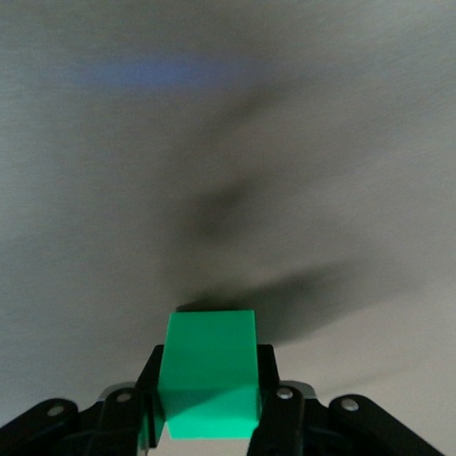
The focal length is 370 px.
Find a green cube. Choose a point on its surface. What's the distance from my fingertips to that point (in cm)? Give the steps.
Where the fingertips would meet: at (213, 363), depth ≈ 16.4 cm
Green cube: at (212, 372), depth ≈ 12.7 cm
Forward = object depth − fingertip depth = 12.7 − 16.4 = -3.7 cm
Right of the fingertips ≈ 0.2 cm
Down from the fingertips ≈ -1.0 cm
Distance = √(forward² + right² + down²) = √((-3.7)² + 0.2² + (-1.0)²) = 3.8 cm
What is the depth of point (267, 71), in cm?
10.4
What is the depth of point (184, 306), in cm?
15.7
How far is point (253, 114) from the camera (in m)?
0.113
